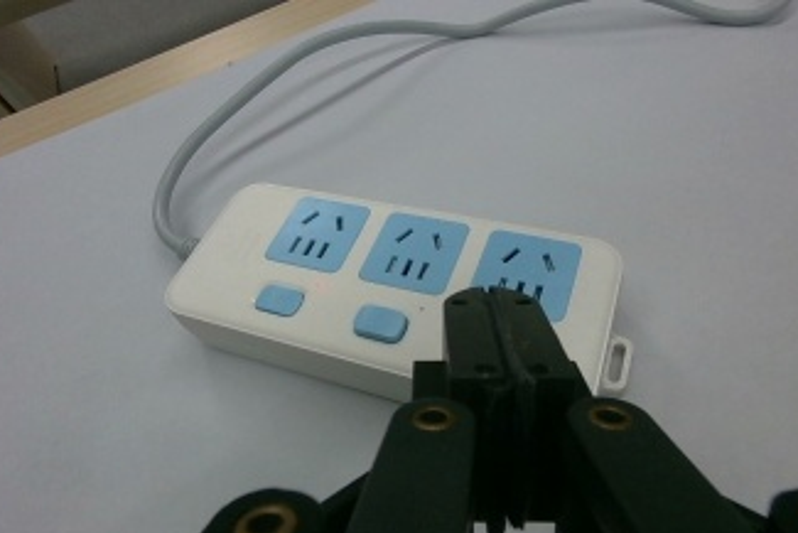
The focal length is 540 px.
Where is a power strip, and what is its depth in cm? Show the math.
Position in the image: (320, 276)
Endpoints: (386, 397), (417, 208)
Span in the image = sqrt((417 - 386)^2 + (397 - 208)^2) = 192 px
Real span: about 7.5 cm
Depth = focal length * real span / span in the image = 540 * 7.5 / 192 = 21.1 cm
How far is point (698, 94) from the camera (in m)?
0.27
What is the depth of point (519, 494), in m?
0.08
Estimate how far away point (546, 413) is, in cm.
8.1
